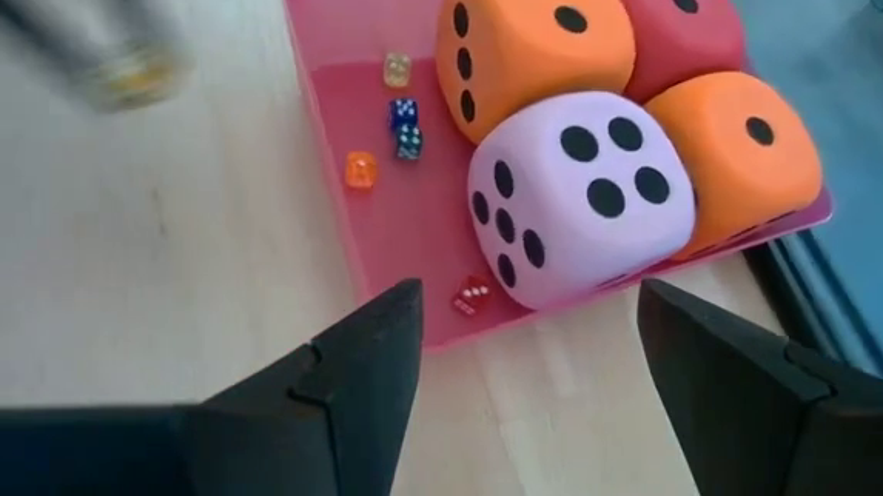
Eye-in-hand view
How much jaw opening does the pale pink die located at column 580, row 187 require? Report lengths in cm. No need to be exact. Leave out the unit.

10

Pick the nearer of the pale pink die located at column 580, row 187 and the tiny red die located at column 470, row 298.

pale pink die

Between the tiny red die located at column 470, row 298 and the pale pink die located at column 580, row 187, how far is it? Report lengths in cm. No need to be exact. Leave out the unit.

9

